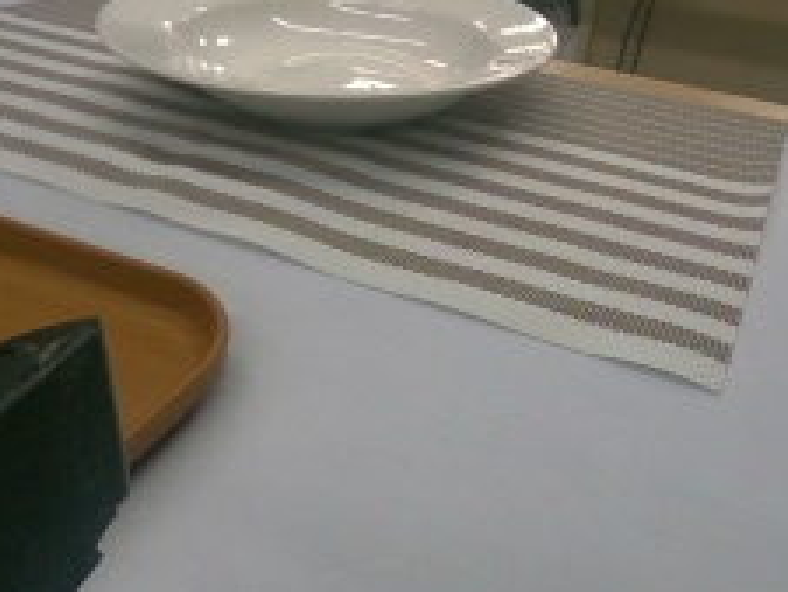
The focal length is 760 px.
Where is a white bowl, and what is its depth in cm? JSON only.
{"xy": [327, 47], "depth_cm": 40.7}
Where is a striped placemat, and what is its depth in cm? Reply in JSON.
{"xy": [555, 208], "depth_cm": 29.5}
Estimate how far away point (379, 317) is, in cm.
23.2
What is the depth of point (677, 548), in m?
0.169
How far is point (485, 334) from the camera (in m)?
0.229
